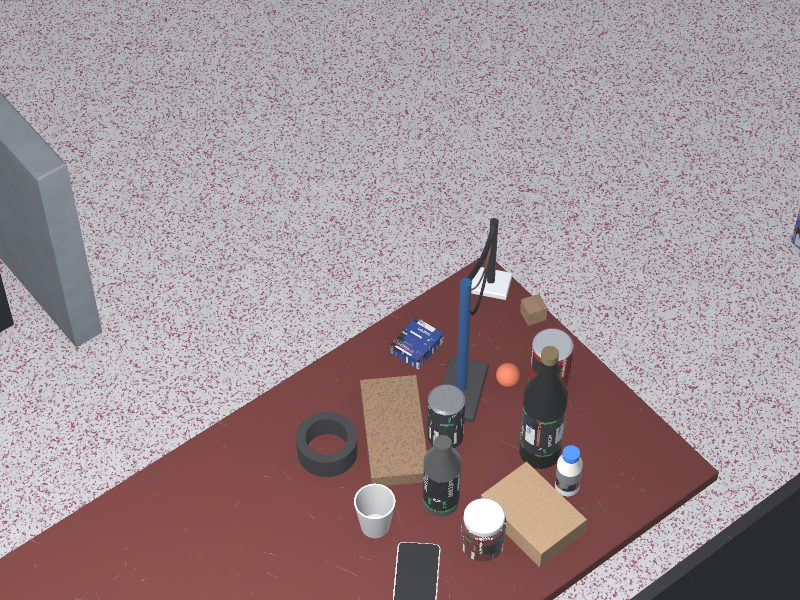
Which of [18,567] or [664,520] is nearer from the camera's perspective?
[18,567]

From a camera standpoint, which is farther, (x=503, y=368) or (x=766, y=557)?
(x=503, y=368)

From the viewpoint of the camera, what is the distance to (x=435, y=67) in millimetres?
4871

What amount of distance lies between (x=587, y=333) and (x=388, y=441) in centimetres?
107.0

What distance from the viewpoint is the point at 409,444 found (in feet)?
11.114

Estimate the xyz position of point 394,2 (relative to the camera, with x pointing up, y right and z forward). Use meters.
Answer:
(0.791, -0.015, 5.019)

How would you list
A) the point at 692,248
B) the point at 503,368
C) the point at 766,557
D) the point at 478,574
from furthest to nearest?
the point at 692,248 → the point at 503,368 → the point at 478,574 → the point at 766,557

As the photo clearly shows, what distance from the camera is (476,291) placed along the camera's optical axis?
362.7 centimetres

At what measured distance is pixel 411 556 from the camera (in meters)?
3.274

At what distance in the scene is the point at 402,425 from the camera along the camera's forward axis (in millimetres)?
3413

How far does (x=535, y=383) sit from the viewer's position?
3236 millimetres

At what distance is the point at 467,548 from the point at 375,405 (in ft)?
1.112

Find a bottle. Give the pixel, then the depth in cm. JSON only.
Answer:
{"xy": [543, 413], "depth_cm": 325.5}

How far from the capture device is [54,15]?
16.375ft

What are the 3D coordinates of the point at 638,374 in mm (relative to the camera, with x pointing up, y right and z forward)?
(-169, 540, 4274)

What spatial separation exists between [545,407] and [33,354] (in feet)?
5.004

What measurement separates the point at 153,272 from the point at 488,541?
1.517 metres

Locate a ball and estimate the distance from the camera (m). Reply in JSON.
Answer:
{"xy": [508, 374], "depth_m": 3.471}

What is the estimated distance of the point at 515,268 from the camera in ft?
14.643
